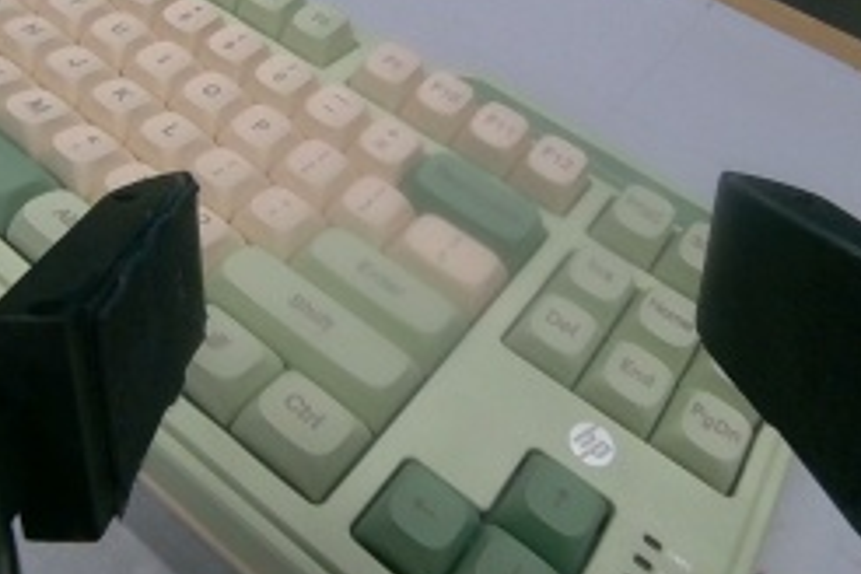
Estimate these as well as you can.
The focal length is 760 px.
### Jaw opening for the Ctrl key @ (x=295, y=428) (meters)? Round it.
0.02 meters

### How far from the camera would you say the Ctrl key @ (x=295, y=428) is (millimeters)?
146 millimeters

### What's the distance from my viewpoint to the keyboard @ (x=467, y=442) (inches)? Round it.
6 inches

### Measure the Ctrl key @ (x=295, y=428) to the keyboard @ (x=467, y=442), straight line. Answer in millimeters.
37 millimeters

